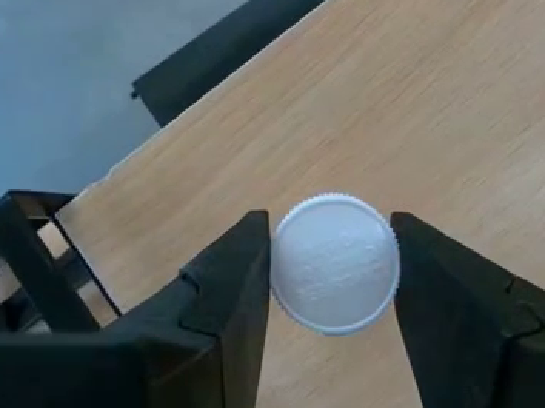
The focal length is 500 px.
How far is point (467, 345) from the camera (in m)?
0.069
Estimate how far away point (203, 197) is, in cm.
16.0
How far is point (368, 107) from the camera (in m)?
0.159
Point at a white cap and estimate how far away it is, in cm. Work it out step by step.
Location: (336, 248)
Edge pixels: (335, 194), (335, 334)
Size in pixels = 334 - 194 = 140 px
Actual size ≈ 2.7 cm
Depth = focal length × actual size / size in pixels = 500 × 2.7 / 140 = 9.6 cm
